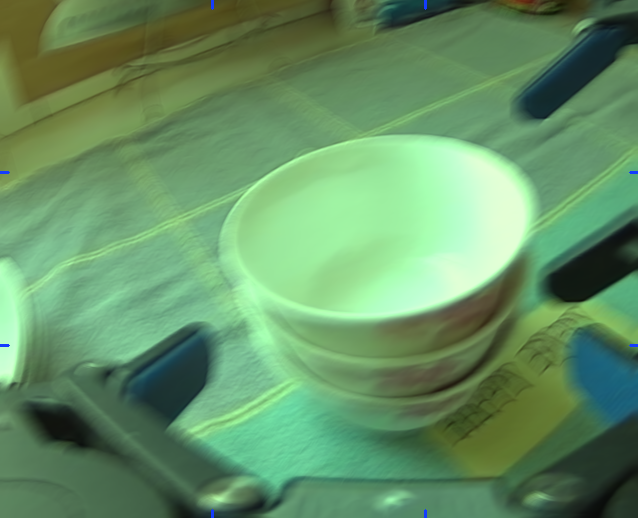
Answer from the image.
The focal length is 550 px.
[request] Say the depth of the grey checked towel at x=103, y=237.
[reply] 35.6 cm
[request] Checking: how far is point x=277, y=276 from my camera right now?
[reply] 21.0 cm
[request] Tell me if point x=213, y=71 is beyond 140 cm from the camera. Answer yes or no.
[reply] no
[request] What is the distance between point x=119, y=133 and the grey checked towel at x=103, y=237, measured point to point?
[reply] 15.9 cm
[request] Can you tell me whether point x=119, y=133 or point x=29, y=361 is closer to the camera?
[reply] point x=29, y=361
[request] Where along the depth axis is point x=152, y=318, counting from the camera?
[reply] 29.6 cm
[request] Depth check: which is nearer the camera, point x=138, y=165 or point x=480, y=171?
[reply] point x=480, y=171
